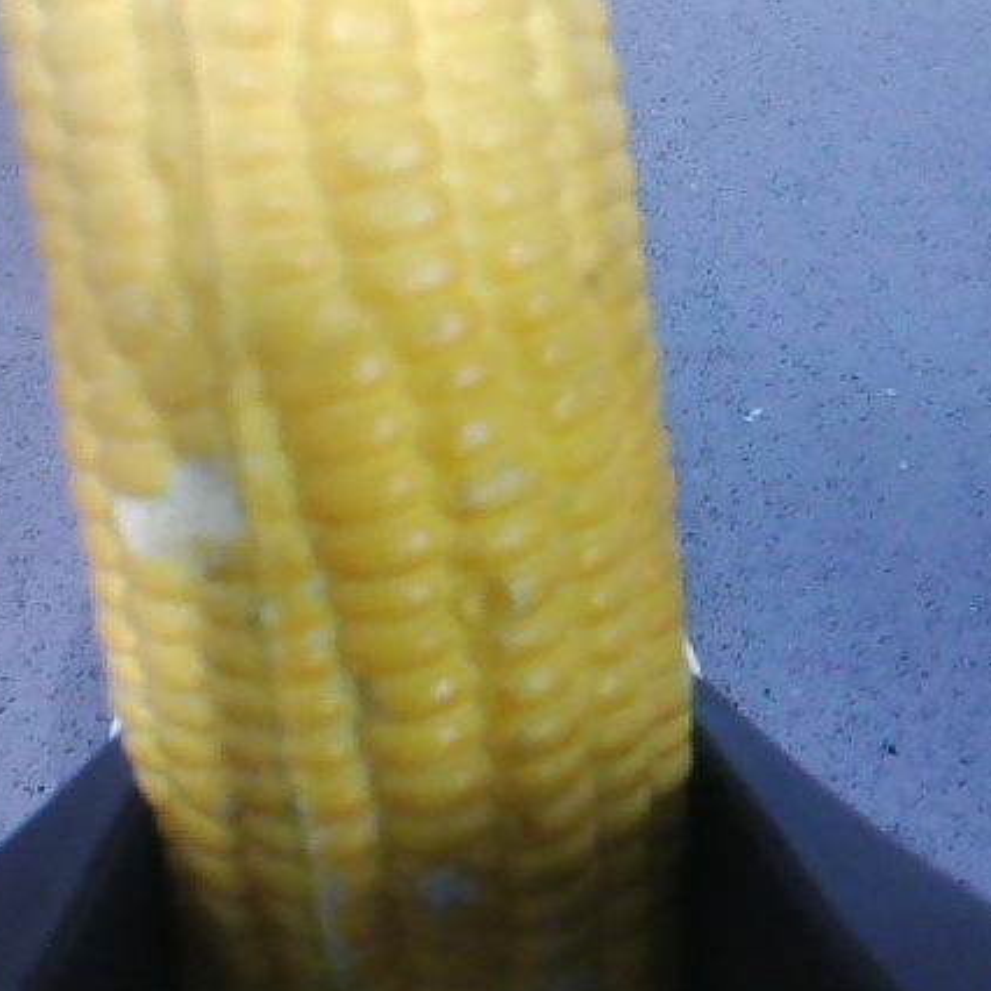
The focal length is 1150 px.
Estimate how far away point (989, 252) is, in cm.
49.0
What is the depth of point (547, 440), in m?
0.083
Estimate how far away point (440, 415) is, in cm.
8.0
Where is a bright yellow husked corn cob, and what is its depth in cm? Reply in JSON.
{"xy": [333, 187], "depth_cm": 7.5}
